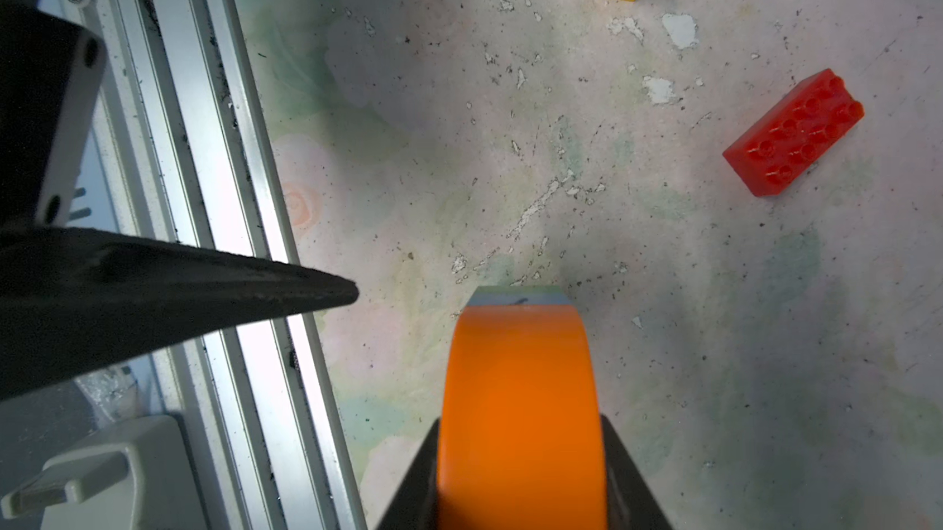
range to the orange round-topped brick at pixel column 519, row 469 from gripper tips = 1.0 inches
